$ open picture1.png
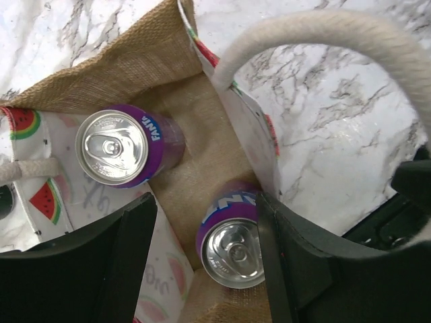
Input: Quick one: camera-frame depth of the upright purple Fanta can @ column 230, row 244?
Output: The depth is 188 millimeters.
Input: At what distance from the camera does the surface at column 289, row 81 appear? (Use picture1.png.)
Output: Somewhere near 283 millimeters.
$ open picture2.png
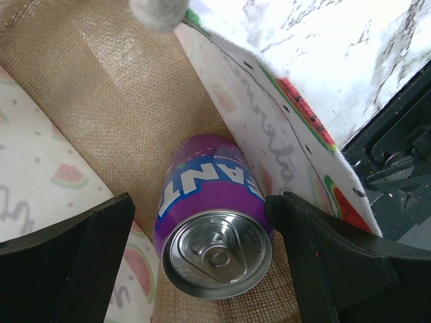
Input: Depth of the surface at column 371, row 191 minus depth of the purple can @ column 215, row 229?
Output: Depth difference is 136 millimeters.
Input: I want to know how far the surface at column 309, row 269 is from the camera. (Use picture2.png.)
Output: I'd say 102 millimeters.
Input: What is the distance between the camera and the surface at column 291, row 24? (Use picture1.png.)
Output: 85 millimeters.
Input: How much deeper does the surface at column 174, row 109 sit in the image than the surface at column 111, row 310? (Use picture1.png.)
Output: My estimate is 206 millimeters.
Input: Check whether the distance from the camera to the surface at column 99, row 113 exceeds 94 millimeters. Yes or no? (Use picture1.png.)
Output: Yes
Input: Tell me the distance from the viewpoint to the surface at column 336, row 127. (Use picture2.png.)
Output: It's roughly 237 millimeters from the lens.
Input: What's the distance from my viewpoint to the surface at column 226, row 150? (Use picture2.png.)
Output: The surface at column 226, row 150 sits about 178 millimeters away.
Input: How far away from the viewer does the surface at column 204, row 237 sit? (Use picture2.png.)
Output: The surface at column 204, row 237 sits about 122 millimeters away.
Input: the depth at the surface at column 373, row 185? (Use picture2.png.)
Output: Depth: 252 millimeters.
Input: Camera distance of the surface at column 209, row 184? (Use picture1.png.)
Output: I'd estimate 301 millimeters.
